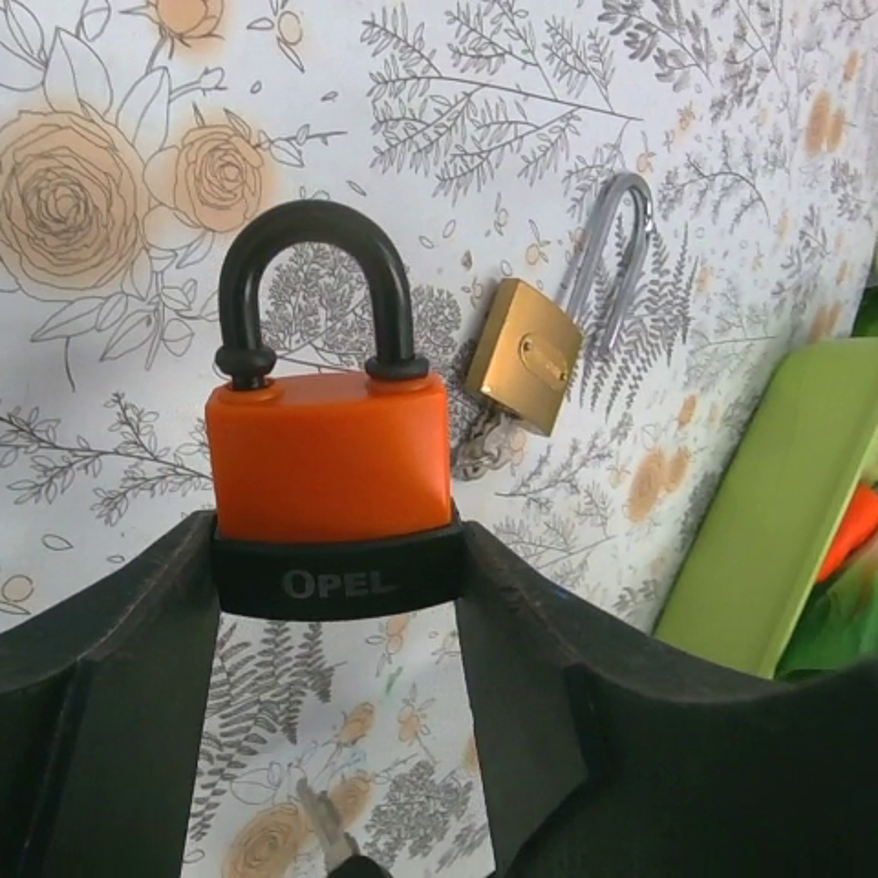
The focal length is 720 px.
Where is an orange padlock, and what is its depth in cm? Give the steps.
Position in the image: (324, 458)
Edge pixels: (314, 200), (334, 541)
Size in the image = √((334 − 314)² + (541 − 200)²) = 342 px
True size ≈ 5.8 cm
Distance from the camera = focal length × true size ÷ size in the image = 720 × 5.8 ÷ 342 = 12.2 cm
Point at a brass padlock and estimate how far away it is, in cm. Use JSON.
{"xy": [531, 339], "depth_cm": 26.8}
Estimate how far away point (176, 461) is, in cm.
19.7
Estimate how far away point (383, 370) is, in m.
0.123
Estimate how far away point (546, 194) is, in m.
0.279
